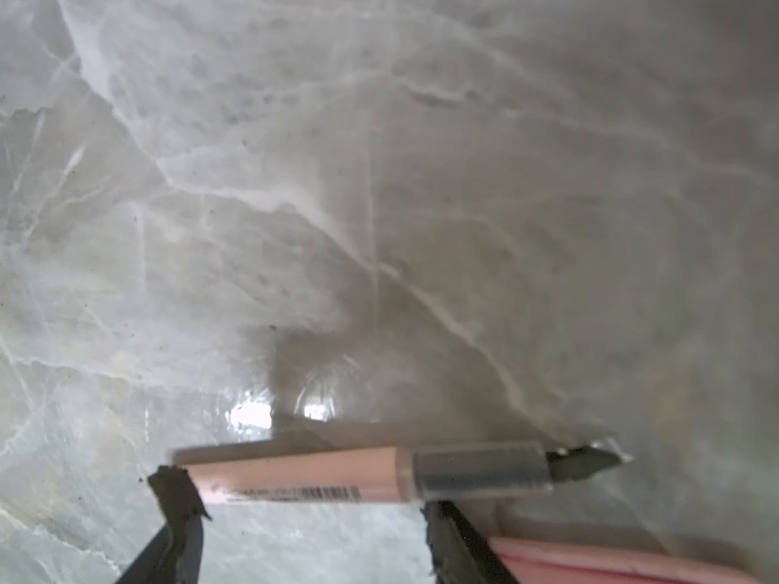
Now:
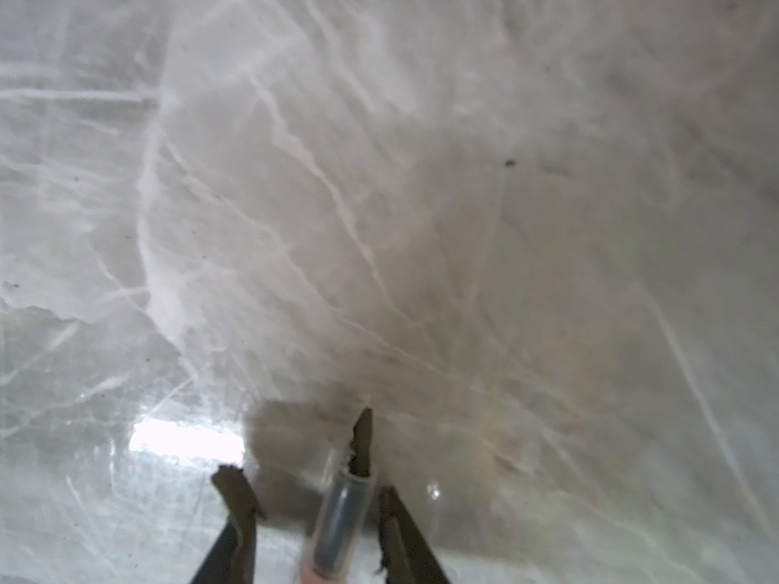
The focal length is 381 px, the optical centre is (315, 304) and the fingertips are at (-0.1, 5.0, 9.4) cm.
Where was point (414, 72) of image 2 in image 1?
out of view
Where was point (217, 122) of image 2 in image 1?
out of view
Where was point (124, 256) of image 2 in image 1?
[56, 30]
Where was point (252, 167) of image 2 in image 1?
out of view
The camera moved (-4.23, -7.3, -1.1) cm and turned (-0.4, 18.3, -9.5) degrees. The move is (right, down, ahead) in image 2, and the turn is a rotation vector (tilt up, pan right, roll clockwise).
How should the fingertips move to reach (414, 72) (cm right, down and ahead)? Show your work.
Match in image 1: out of view, so can't triangulate
Depth by eye ≈ 7.6 cm
Right of the camera ≈ 2.0 cm
Down from the camera ≈ -4.3 cm
From the fingertips = (right, down, depth) − fingertips = (2.0, -4.3, 7.6) − (-0.1, 5.0, 9.4) = (2.1, -9.3, -1.8) cm
Would the fingertips close on that exact spot? no
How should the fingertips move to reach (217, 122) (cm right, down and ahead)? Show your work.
Match in image 1: out of view, so can't triangulate
Depth by eye ≈ 8.1 cm
Right of the camera ≈ -2.1 cm
Down from the camera ≈ -3.6 cm
From the fingertips = (right, down, depth) − fingertips = (-2.1, -3.6, 8.1) − (-0.1, 5.0, 9.4) = (-2.0, -8.6, -1.3) cm
Would the fingertips close on that exact spot? no
